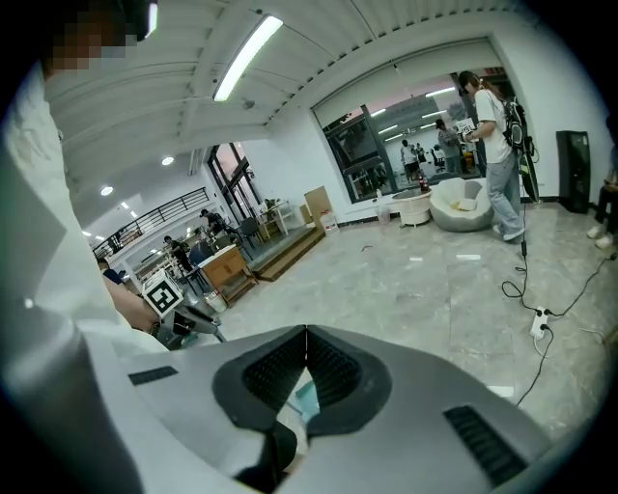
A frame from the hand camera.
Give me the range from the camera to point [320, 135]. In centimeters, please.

Around 233.9 centimeters.

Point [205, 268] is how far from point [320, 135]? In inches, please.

My estimate is 118.4 inches.

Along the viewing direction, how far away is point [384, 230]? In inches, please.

Looks like 82.1 inches.

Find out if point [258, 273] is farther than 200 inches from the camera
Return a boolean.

false

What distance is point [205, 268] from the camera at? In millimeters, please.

1728 millimeters from the camera.

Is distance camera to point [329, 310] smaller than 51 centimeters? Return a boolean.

false

